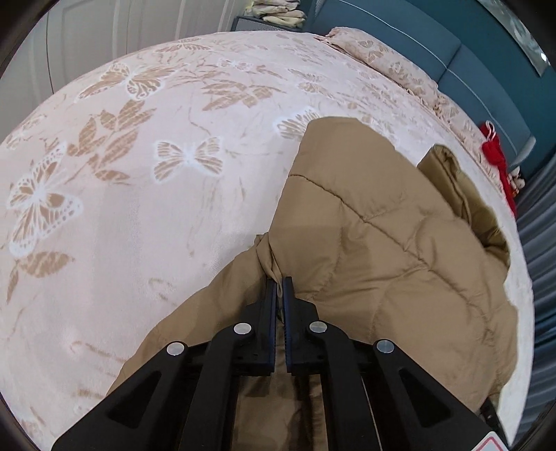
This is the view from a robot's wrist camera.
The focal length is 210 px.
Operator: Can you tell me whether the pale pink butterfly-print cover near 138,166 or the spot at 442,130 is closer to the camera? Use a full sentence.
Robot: Measured from the camera, the closer of the pale pink butterfly-print cover near 138,166 and the spot at 442,130 is the pale pink butterfly-print cover near 138,166.
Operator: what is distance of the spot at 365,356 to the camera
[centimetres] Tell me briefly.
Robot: The spot at 365,356 is at a depth of 6.3 centimeters.
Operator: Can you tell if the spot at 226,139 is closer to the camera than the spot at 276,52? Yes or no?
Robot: yes
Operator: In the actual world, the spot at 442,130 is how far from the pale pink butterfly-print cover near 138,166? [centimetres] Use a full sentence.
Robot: The distance of the spot at 442,130 from the pale pink butterfly-print cover near 138,166 is about 102.2 centimeters.
